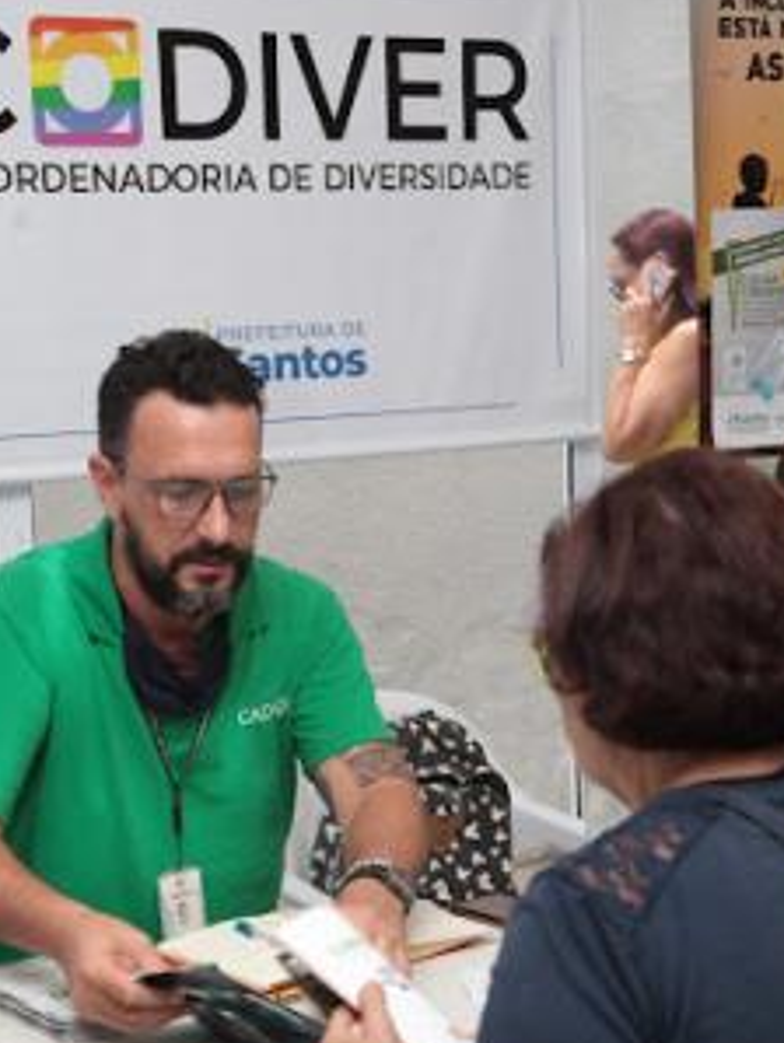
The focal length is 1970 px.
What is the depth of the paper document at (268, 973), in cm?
187.7
